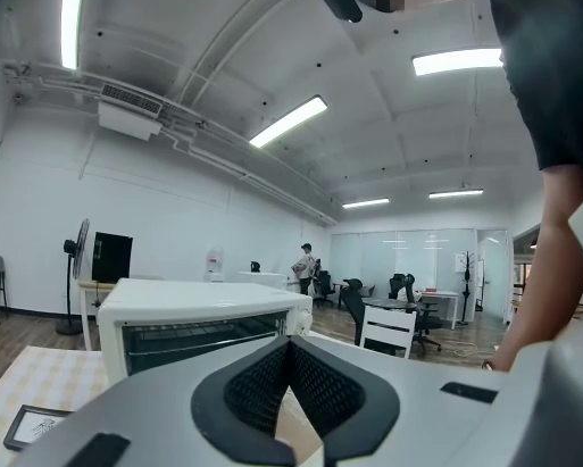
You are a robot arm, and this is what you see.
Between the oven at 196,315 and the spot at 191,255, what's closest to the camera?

oven at 196,315

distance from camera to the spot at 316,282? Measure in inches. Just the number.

207.1

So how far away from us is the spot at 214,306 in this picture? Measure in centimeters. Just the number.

23.8

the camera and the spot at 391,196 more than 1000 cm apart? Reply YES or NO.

NO.

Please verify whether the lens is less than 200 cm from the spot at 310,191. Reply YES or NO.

NO.

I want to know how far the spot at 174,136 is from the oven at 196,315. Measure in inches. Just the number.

117.4

